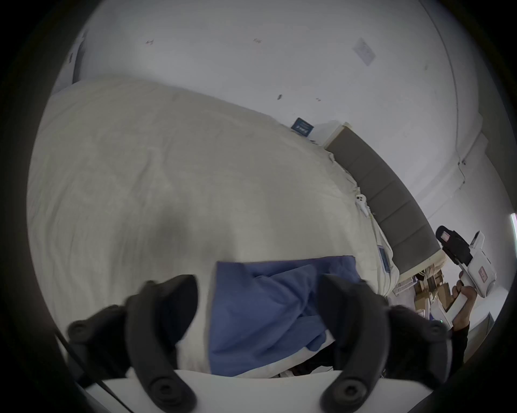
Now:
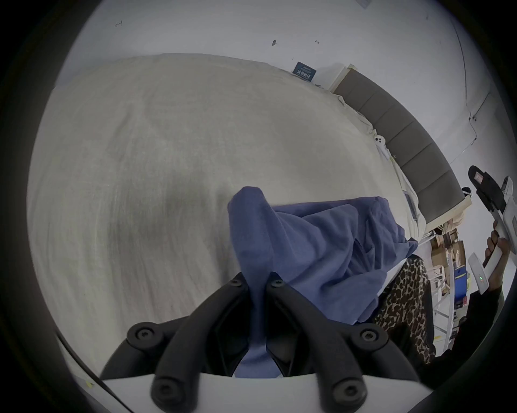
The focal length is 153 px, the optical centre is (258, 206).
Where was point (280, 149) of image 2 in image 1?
[264, 215]
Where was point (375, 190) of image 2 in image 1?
[345, 248]
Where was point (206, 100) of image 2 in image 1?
[212, 162]
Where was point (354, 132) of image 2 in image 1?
[336, 193]
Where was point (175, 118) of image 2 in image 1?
[186, 177]
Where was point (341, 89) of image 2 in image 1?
[333, 146]
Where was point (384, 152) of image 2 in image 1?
[363, 209]
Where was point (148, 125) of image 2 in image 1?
[165, 179]
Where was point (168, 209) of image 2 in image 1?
[177, 254]
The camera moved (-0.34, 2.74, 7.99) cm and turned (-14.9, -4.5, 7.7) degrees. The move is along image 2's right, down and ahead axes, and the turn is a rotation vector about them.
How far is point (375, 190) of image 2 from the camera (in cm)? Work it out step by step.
Same point in image 1: (345, 248)
Lens distortion: too large to triangulate
Depth ≈ 34.7 cm
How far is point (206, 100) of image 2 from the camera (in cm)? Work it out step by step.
Same point in image 1: (212, 162)
Lens distortion: too large to triangulate
Depth ≈ 24.0 cm
